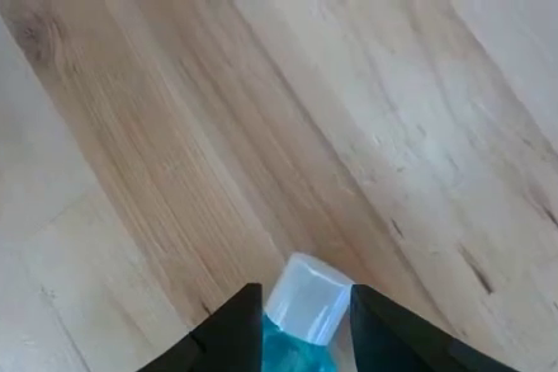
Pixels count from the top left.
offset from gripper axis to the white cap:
Right: 0.2 centimeters, down: 0.8 centimeters
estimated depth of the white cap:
12.4 centimeters
